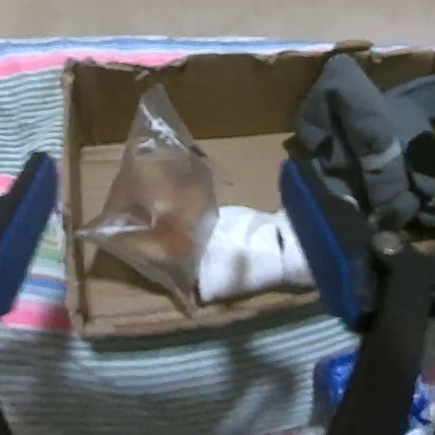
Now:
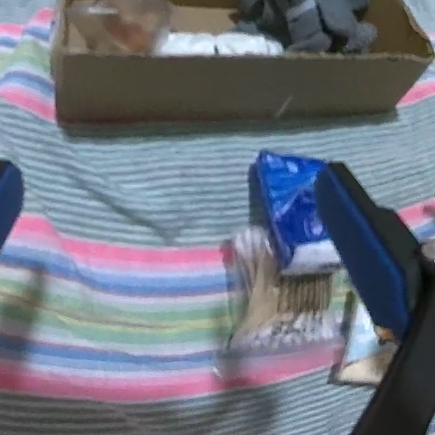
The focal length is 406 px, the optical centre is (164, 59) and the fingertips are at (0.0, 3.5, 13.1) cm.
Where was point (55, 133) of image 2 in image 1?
[79, 351]
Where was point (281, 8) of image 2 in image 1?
[356, 153]
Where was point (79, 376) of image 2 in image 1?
out of view
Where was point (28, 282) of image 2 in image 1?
out of view
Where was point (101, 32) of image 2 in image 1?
[126, 241]
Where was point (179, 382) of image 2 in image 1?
out of view
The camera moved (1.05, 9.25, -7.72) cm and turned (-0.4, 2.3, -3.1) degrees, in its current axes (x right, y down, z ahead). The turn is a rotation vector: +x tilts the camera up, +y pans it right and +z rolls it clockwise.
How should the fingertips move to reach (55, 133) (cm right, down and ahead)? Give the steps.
Same point in image 1: (79, 351)
Lens distortion: too large to triangulate
Estimated depth ≈ 23.0 cm
Right of the camera ≈ -6.5 cm
Down from the camera ≈ 4.3 cm
From the fingertips = (right, down, depth) - fingertips = (-6.5, 4.3, 23.0) - (0.0, 3.5, 13.1) = (-6.5, 0.8, 9.9) cm
Between the fingers? no
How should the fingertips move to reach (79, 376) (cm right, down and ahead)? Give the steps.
Same point in image 1: out of view, so can't triangulate
Estimated depth ≈ 13.4 cm
Right of the camera ≈ -3.7 cm
Down from the camera ≈ 13.8 cm
From the fingertips = (right, down, depth) - fingertips = (-3.7, 13.8, 13.4) - (0.0, 3.5, 13.1) = (-3.7, 10.3, 0.3) cm
Between the fingers? no
